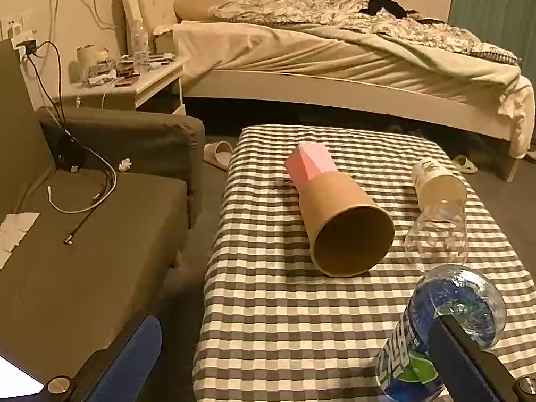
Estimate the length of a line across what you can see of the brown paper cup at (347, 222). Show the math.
Real size ≈ 11.3 cm
Endpoints: (336, 172), (360, 274)
Size in pixels = sqrt((360 - 336)^2 + (274 - 172)^2) = 105 px
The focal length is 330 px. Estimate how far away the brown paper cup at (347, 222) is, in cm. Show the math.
Depth = focal length * real size / size in pixels = 330 * 11.3 / 105 = 35.5 cm
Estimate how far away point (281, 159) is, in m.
0.506
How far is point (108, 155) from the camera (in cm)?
81.2
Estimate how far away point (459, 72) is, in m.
1.244
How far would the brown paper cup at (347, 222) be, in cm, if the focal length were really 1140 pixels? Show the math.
Depth = focal length * real size / size in pixels = 1140 * 11.3 / 105 = 122.7 cm
